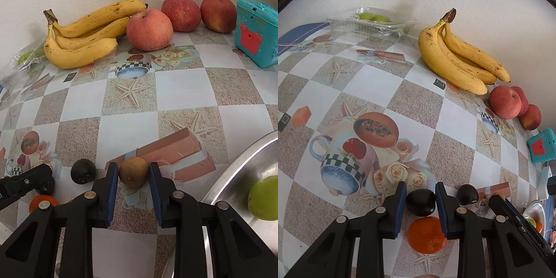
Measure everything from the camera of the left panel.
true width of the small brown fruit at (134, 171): 0.026 meters.
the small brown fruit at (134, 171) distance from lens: 0.116 meters.
